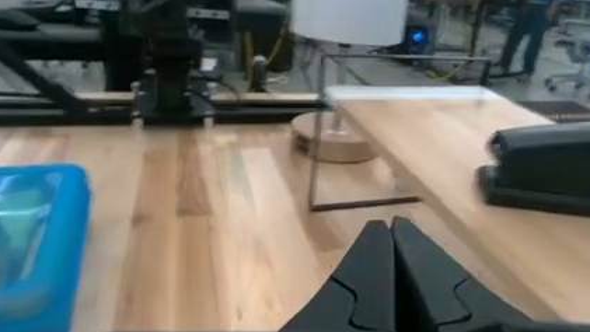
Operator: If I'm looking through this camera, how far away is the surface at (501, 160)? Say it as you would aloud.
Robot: Twenty-five centimetres
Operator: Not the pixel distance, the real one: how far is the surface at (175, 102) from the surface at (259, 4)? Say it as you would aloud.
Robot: Sixty-eight centimetres
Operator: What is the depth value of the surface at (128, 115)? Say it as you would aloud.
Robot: Seventy-four centimetres
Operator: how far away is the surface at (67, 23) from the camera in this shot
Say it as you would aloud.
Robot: One hundred fifteen centimetres
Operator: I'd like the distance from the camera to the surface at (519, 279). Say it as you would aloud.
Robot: Nineteen centimetres
